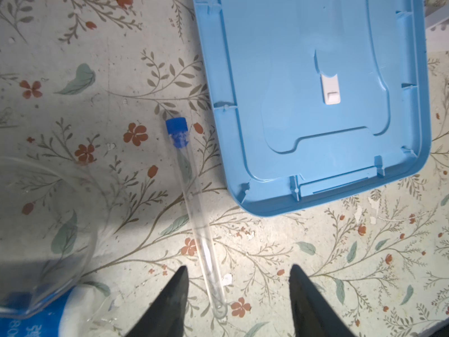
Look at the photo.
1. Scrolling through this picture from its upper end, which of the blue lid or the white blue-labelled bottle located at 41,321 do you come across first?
the blue lid
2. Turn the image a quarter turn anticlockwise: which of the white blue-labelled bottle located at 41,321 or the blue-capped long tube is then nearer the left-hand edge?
the blue-capped long tube
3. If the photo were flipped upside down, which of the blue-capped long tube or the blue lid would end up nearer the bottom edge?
the blue lid
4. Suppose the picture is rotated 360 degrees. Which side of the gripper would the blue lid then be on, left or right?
right
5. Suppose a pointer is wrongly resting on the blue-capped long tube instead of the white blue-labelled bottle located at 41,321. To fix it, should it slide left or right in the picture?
left
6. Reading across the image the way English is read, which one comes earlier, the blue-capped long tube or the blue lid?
the blue-capped long tube
